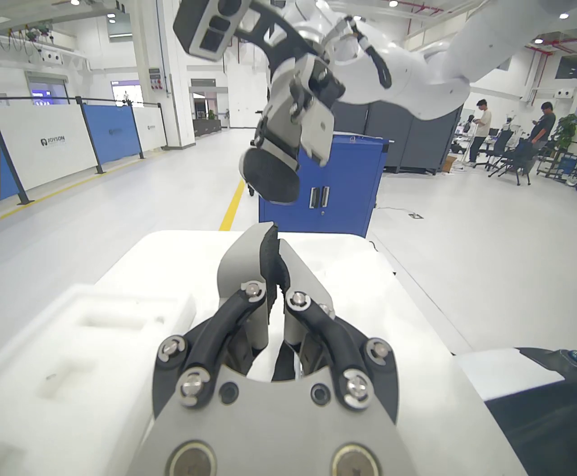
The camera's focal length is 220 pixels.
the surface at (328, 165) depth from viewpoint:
1045 mm
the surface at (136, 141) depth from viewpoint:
4339 mm
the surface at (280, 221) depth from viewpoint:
1172 mm
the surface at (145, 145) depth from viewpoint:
4668 mm
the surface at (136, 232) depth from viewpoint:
1824 mm
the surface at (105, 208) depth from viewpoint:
2280 mm
